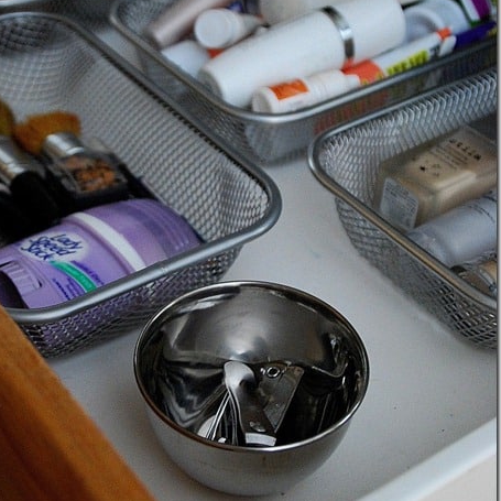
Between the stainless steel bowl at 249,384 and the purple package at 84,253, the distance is 0.12 metres.
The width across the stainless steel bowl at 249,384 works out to 0.11 metres.
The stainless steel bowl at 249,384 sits 0.75 metres from the camera.
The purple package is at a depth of 0.79 metres.
